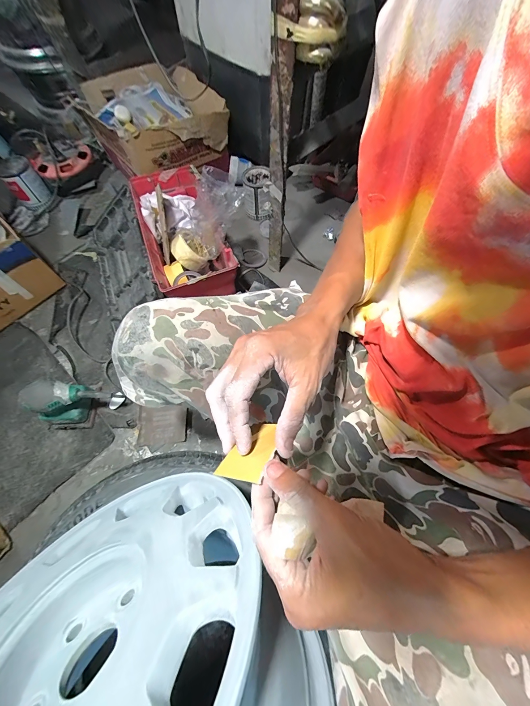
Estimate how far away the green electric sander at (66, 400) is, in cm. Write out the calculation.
Opposite edges: (19, 392), (119, 407)
Actual span: about 23.7 cm
Apparent span = sqrt((119 - 19)^2 + (407 - 392)^2) = 101 px
Focal length: about 280 px
Distance = focal length * actual span / apparent span = 280 * 23.7 / 101 = 65.7 cm
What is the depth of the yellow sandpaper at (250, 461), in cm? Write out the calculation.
Opposite edges: (266, 423), (238, 481)
Actual span: about 5.7 cm
Apparent span = sqrt((266 - 238)^2 + (481 - 423)^2) = 64 px
Distance = focal length * actual span / apparent span = 280 * 5.7 / 64 = 24.9 cm
